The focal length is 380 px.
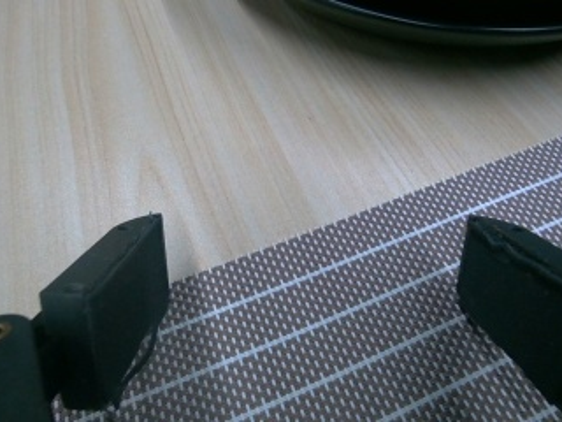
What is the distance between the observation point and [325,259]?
10.6cm

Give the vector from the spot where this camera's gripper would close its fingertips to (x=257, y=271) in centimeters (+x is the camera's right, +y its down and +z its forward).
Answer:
(-1.5, 1.0, -0.8)

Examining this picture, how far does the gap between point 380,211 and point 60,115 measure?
11.3 cm

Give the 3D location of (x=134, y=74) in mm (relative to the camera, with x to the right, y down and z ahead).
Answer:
(-55, -51, 142)

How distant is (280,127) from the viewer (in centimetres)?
12.9

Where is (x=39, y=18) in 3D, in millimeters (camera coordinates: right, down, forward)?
(-102, -81, 159)

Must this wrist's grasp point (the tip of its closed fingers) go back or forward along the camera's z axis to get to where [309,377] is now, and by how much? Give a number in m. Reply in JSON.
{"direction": "back", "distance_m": 0.021}

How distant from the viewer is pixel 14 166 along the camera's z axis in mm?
122

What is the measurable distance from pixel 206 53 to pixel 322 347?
115 mm

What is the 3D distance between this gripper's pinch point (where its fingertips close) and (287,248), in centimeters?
0.9

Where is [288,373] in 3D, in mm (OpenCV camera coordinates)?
(2, 39, 92)

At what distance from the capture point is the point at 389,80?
14.0 cm

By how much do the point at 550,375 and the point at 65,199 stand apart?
4.97 inches

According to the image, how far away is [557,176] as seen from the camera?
0.389 feet

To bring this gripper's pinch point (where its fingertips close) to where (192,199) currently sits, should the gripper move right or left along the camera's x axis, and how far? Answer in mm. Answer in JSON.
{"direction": "left", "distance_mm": 35}

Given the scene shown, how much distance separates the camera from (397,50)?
14.8 cm

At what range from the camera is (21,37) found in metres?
0.153

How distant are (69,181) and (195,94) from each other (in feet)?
0.170

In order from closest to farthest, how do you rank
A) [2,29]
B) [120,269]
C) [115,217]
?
[120,269], [115,217], [2,29]

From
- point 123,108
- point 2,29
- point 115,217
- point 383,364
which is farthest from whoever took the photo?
point 2,29

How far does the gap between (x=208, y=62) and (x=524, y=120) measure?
0.377 feet

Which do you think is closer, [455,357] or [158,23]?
[455,357]

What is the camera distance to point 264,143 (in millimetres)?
126

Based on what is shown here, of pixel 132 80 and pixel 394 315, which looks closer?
pixel 394 315

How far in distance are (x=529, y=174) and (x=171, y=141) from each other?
115 mm

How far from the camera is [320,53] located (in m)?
0.147
